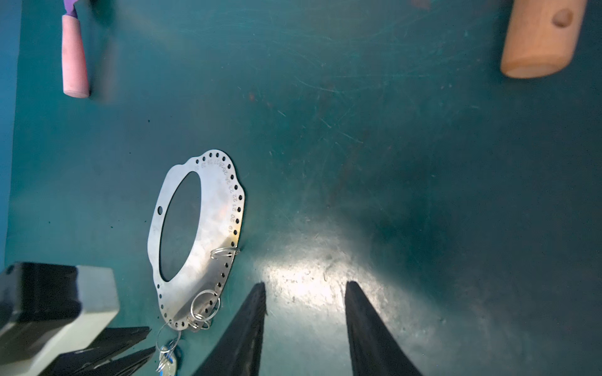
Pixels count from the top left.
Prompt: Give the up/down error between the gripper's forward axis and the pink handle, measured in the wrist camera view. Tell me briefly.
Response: A correction of 5.2 cm up.

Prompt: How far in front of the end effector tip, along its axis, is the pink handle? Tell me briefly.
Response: Something like 25.6 cm.

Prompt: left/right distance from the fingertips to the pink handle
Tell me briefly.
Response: Roughly 31.5 cm left for the pink handle.

